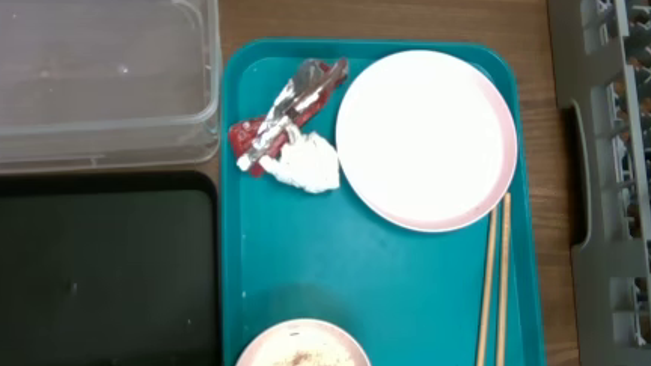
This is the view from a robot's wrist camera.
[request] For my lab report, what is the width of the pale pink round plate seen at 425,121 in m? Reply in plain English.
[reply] In reality, the pale pink round plate seen at 425,121 is 0.185 m wide.
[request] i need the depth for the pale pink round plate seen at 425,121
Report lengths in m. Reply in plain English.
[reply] The pale pink round plate seen at 425,121 has a depth from the camera of 0.504 m.
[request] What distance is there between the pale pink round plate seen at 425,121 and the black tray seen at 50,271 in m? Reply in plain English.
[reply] Measured in 3D, the distance from the pale pink round plate seen at 425,121 to the black tray seen at 50,271 is 0.379 m.
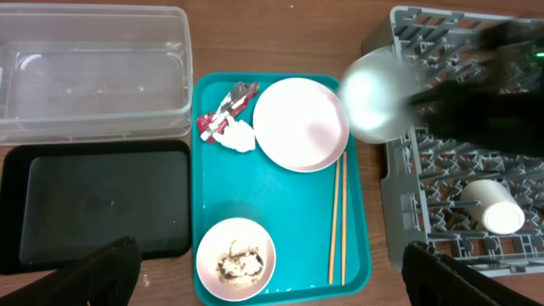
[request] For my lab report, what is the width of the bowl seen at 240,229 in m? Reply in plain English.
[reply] In reality, the bowl seen at 240,229 is 0.120 m wide.
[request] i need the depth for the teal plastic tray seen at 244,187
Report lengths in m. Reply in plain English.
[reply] The teal plastic tray seen at 244,187 has a depth from the camera of 0.494 m.
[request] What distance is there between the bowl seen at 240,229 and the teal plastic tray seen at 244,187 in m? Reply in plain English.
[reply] Measured in 3D, the distance from the bowl seen at 240,229 to the teal plastic tray seen at 244,187 is 0.078 m.
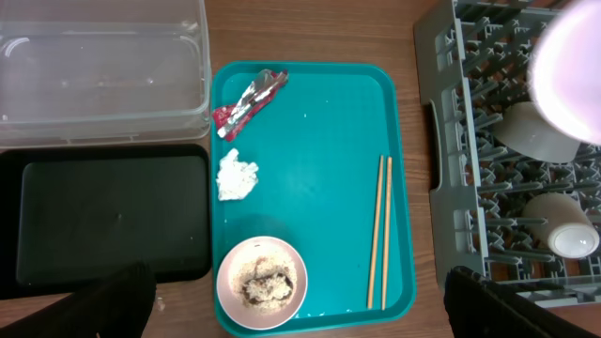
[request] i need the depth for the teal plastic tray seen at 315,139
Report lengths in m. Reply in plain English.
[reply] The teal plastic tray seen at 315,139 has a depth from the camera of 0.497 m.
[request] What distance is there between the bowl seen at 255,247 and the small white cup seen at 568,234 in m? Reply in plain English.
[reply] Measured in 3D, the distance from the bowl seen at 255,247 to the small white cup seen at 568,234 is 0.436 m.
